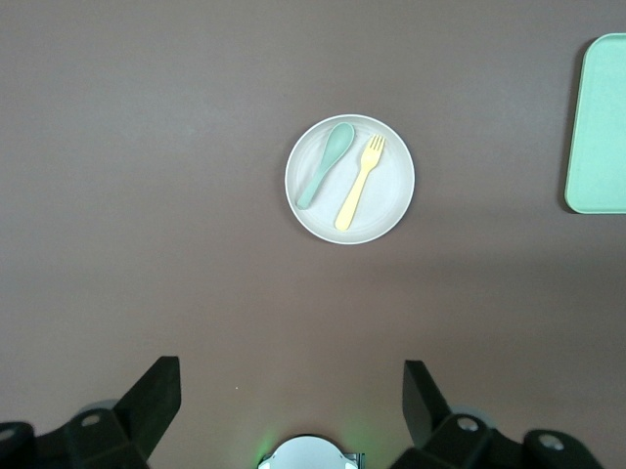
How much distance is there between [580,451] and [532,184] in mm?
603

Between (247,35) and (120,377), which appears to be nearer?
(247,35)

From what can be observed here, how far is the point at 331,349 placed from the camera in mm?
667

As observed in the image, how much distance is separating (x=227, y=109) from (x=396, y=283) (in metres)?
0.394

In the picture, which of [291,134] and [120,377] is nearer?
[291,134]

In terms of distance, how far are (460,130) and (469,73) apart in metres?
0.084

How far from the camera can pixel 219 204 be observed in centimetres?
61.8

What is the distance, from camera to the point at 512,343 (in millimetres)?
661

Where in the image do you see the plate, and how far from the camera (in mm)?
(386, 210), 612 mm

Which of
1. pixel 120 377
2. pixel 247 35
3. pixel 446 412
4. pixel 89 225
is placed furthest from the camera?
pixel 120 377

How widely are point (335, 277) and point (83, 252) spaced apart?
1.404ft

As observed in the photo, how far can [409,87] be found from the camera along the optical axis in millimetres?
580

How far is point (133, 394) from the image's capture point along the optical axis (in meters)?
0.119

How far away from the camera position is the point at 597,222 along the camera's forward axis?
61.8cm

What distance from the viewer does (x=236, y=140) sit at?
1.960 ft

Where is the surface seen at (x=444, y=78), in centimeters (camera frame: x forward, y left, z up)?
(57.6, -19.6, 24.5)

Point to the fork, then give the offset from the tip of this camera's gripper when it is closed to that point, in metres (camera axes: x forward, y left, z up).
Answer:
(357, 182), offset (0.437, -0.076, 0.152)

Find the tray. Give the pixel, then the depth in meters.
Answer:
(598, 127), 0.583 meters

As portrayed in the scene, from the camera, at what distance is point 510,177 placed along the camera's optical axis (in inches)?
23.81

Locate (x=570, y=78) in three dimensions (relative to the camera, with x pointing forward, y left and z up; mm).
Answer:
(574, -389, 245)
